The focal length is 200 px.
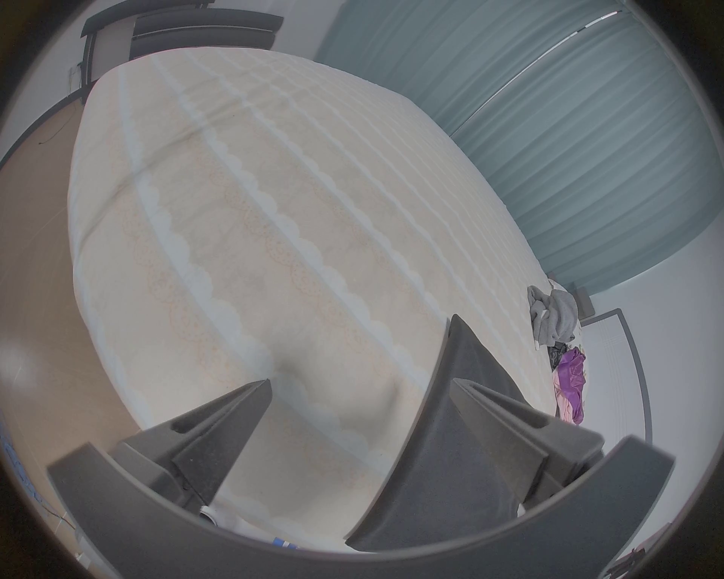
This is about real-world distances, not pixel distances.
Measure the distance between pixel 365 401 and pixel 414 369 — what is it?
2.16 inches

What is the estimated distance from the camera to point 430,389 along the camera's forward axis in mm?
160

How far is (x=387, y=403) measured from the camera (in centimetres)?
13.4

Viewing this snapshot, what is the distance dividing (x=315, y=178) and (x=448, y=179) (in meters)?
0.40

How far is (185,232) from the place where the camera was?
0.331 ft

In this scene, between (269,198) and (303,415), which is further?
(269,198)

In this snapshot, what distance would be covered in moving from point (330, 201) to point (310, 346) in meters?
0.14

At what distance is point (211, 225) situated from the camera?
0.11 meters

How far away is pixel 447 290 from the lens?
0.747 feet

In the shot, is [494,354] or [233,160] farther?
[494,354]

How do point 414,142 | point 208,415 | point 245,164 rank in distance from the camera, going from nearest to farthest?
1. point 208,415
2. point 245,164
3. point 414,142

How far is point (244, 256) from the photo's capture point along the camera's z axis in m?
0.12

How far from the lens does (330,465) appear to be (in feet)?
0.32

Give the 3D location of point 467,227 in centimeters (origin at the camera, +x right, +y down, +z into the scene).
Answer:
(21.1, -12.2, 35.0)

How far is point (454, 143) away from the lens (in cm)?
90.1

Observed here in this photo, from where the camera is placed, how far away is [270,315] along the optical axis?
4.55 inches

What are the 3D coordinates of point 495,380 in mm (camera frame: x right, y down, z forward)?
(142, 96, 169)

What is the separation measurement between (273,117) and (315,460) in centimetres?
35.0

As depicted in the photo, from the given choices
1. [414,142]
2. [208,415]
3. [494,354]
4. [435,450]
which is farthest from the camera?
[414,142]

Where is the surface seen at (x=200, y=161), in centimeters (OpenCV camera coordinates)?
(-14.0, -11.1, 12.0)

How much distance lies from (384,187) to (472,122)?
1436 mm

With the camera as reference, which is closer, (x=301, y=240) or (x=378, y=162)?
(x=301, y=240)

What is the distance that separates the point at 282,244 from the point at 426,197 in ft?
0.87
